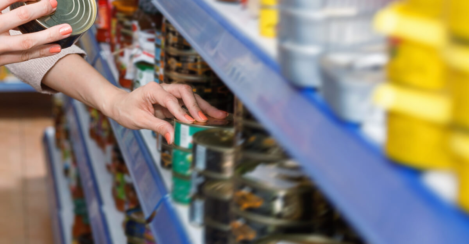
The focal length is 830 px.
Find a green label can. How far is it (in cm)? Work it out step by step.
Position in the image: (182, 161)
Edge pixels: (179, 147), (185, 176)
Size in the image = √((185 - 179)² + (176 - 147)²) = 30 px
Actual size ≈ 4.5 cm
Depth = focal length · actual size / size in the image = 830 · 4.5 / 30 = 124.5 cm
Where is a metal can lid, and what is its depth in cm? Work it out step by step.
Position in the image: (211, 122)
Edge pixels: (174, 122), (232, 122)
Size in the image = 232 - 174 = 58 px
Actual size ≈ 8.3 cm
Depth = focal length · actual size / size in the image = 830 · 8.3 / 58 = 118.8 cm
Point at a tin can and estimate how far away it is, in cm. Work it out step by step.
Position in the image: (274, 191)
Edge pixels: (233, 180), (315, 202)
Size in the image = √((315 - 233)² + (202 - 180)²) = 85 px
Actual size ≈ 9.6 cm
Depth = focal length · actual size / size in the image = 830 · 9.6 / 85 = 93.7 cm
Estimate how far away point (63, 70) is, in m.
1.512
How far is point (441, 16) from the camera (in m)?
0.669
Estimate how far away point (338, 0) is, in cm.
78.5
